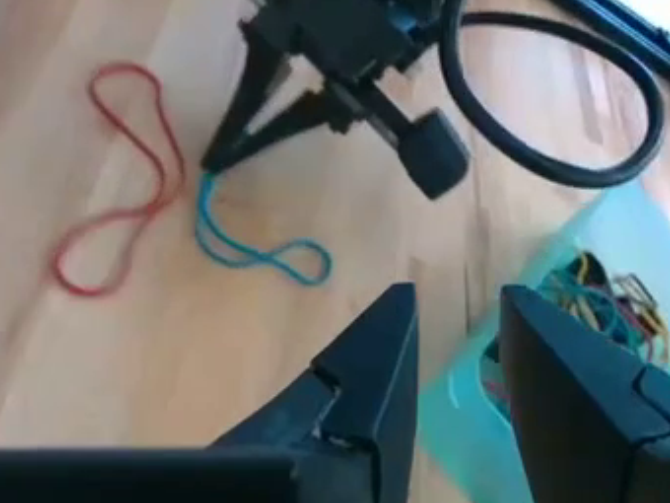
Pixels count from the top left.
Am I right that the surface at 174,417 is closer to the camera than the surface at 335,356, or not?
No
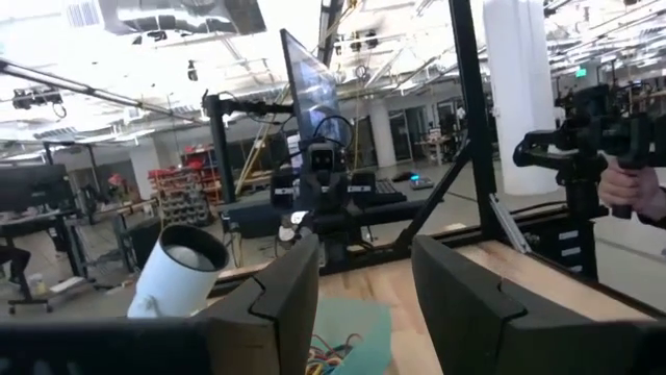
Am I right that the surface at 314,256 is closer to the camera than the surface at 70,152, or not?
Yes
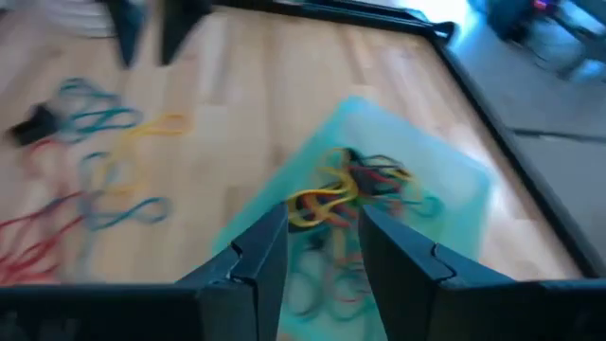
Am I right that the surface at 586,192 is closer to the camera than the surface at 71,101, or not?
No
